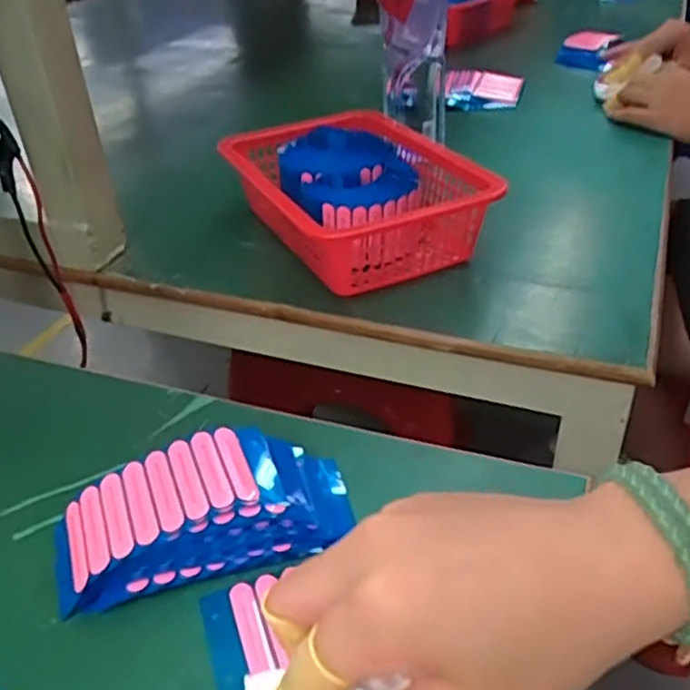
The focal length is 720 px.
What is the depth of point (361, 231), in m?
0.543
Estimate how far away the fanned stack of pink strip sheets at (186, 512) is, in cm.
34.4
